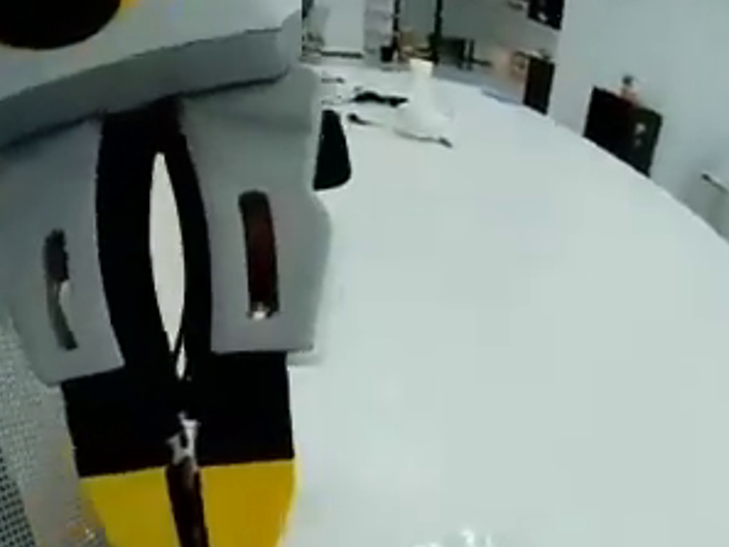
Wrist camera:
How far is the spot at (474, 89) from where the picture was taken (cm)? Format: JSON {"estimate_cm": 173.4}
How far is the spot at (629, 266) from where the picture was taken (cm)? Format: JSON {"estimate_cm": 64.1}
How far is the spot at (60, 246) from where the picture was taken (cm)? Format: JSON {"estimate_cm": 10.3}
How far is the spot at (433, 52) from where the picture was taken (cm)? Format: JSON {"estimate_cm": 613.1}
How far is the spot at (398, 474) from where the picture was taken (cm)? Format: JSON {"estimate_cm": 27.4}
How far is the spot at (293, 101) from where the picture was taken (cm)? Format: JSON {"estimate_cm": 10.8}
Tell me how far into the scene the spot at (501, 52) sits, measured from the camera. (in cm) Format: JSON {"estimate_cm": 550.5}
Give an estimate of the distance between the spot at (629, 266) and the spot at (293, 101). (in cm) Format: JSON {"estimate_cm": 65.2}
